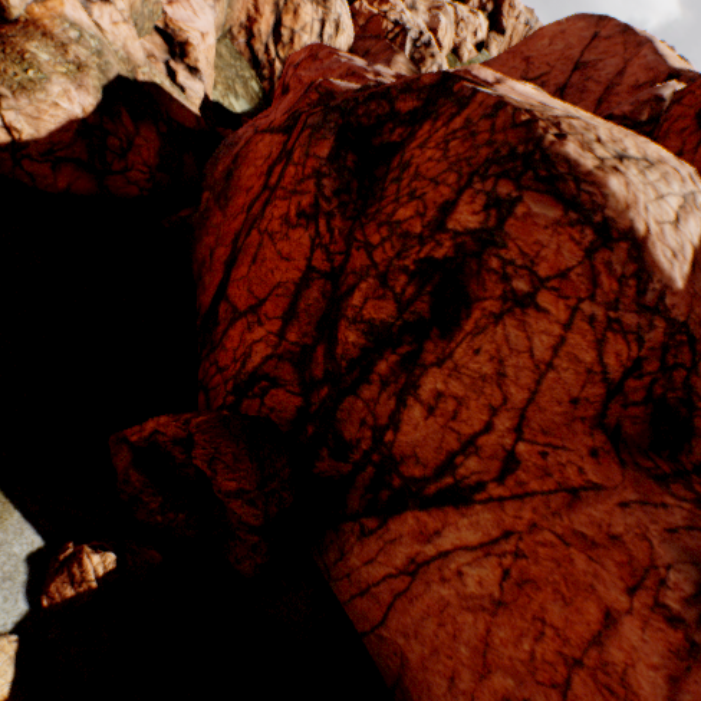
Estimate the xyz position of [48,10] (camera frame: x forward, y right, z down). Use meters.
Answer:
(15.27, -11.00, -12.35)

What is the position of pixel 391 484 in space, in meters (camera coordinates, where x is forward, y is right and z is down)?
(12.04, 0.99, 3.40)

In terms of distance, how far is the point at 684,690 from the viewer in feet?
30.4

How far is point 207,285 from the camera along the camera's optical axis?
1590cm

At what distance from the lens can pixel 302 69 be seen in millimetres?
17341

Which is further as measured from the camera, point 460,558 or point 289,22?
point 289,22

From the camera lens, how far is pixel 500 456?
10.8m

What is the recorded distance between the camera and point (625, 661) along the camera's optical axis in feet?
31.0

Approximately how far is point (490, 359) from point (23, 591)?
1061 centimetres

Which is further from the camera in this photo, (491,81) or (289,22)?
(289,22)

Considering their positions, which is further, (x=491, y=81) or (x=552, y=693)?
(x=491, y=81)

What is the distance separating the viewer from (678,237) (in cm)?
1041

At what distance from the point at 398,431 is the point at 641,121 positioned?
20.0 m

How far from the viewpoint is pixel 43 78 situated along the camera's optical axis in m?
14.5

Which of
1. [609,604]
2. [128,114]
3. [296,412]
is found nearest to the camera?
[609,604]

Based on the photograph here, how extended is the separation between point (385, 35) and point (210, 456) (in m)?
39.8

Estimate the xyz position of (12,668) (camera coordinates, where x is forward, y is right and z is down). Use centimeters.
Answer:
(757, -578, 541)

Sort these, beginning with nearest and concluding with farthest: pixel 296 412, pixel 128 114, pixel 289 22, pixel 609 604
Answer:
pixel 609 604 → pixel 296 412 → pixel 128 114 → pixel 289 22

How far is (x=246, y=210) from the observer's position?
14476 millimetres

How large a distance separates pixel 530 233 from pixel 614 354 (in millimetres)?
2974

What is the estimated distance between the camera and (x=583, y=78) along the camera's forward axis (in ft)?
104

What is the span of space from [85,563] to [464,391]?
345 inches

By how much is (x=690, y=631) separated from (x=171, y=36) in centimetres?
2937
